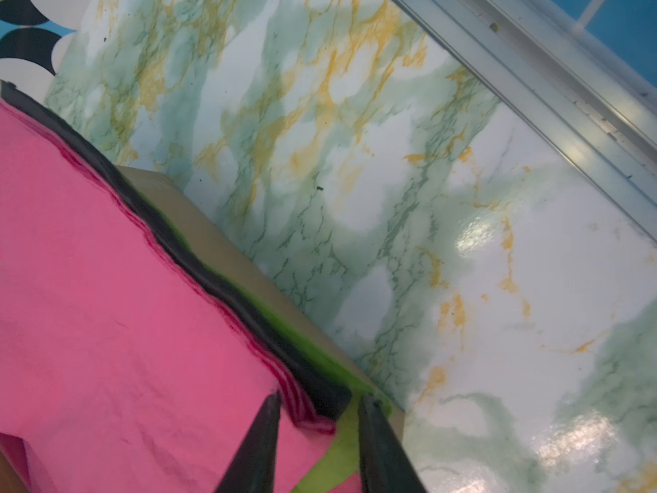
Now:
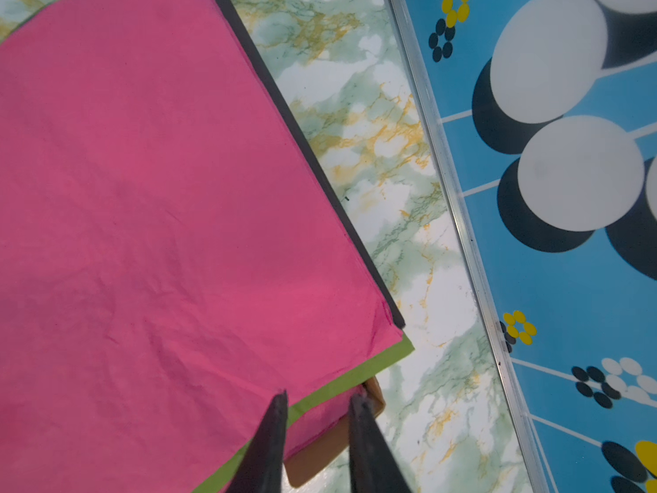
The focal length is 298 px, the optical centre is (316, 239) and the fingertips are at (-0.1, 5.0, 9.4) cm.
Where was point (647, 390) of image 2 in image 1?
out of view
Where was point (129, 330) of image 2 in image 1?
[131, 432]
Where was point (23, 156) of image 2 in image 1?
[39, 318]
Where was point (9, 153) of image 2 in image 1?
[34, 320]
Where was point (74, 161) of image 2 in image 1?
[57, 308]
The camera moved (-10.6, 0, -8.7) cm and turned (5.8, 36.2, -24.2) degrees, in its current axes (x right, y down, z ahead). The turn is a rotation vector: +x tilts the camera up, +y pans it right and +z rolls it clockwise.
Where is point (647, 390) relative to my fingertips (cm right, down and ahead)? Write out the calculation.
Same point in image 1: out of view, so can't triangulate
Depth by eye ≈ 21.0 cm
Right of the camera ≈ 23.4 cm
Down from the camera ≈ 10.1 cm
Offset = (right, down, depth) - fingertips = (23.4, 10.1, 21.0) - (-0.1, 5.0, 9.4) = (23.5, 5.1, 11.6) cm
If I closed now, would that point be between the fingertips? no
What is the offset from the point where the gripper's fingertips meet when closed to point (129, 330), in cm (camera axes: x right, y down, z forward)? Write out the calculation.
Same point in image 1: (131, 432)
Lens distortion: small
With the camera's turn undone = (131, 432) rotated by (-5.8, -36.2, 24.2) degrees = (-862, 515)
Shift in x = -862 - 129 = -991 px
Pixels from centre = -862 - 316 = -1178 px
Depth = (focal length * move right - pixels from centre * move ahead) / shift = (298 * (-10.6) - (-1178) * (-8.7)) / (-991) = (-3158.8 - 10248.6) / (-991) = -13407.4 / (-991) = 13.5 cm
Right of the camera ≈ -8.6 cm
Down from the camera ≈ 3.9 cm
Offset = (right, down, depth) - fingertips = (-8.6, 3.9, 13.5) - (-0.1, 5.0, 9.4) = (-8.5, -1.1, 4.1) cm
If I closed now, would that point be between the fingertips? no
